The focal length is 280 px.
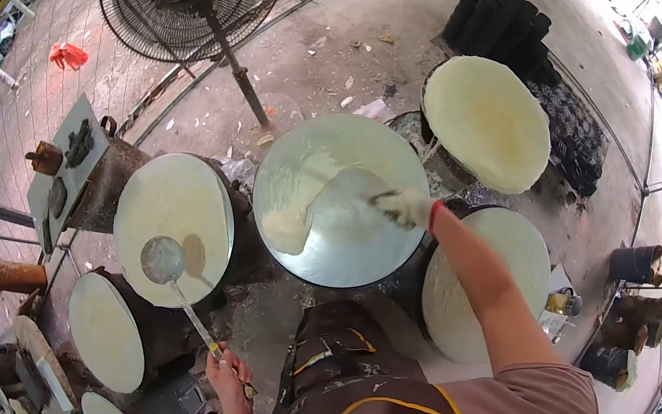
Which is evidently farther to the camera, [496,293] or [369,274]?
[369,274]

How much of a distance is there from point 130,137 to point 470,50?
7.842 feet

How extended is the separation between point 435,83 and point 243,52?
1.532 metres

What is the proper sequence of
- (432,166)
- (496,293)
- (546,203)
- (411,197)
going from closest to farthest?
(496,293) → (411,197) → (432,166) → (546,203)

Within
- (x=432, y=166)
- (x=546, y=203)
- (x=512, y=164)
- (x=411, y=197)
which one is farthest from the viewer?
(x=546, y=203)

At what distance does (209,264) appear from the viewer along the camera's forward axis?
0.592m

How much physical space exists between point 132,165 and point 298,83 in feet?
3.617

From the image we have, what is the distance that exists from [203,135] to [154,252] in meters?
1.257

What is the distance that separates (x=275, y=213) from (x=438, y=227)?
333 millimetres

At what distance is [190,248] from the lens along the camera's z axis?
59.3 cm

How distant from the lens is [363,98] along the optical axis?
1.534 meters

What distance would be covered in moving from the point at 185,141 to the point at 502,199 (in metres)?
1.983

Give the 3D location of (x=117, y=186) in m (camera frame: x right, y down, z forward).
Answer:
(-0.689, -0.060, 0.693)

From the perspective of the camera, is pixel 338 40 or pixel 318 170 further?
pixel 338 40

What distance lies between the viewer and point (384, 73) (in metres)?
1.572

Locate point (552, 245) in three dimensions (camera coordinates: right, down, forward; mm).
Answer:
(1520, 277, 1435)

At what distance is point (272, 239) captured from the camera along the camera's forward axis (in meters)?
0.578

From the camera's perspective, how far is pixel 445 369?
1.725 feet

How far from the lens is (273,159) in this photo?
61.7cm

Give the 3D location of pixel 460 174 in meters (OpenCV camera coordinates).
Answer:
(0.436, -0.110, 0.859)

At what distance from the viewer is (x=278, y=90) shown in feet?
5.018

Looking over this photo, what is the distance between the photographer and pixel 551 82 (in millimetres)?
1391

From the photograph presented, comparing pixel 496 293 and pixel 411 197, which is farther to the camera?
pixel 411 197
